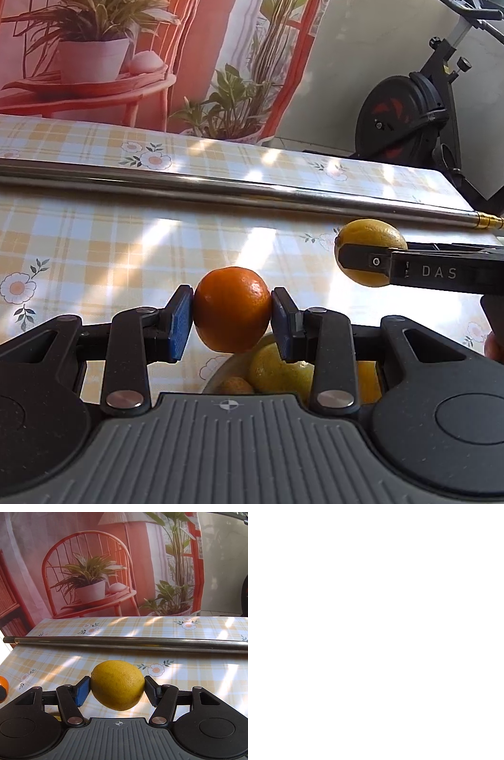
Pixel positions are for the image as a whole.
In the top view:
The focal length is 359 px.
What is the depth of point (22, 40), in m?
0.45
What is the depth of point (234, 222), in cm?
38.1
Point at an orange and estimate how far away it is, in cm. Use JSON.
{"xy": [231, 306], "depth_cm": 13.4}
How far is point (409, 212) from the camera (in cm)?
46.3
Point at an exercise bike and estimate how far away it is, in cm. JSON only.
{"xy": [428, 115], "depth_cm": 110.5}
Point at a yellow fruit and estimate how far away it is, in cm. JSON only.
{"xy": [274, 368], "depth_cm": 21.9}
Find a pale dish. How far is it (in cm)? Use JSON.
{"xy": [238, 367], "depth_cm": 22.9}
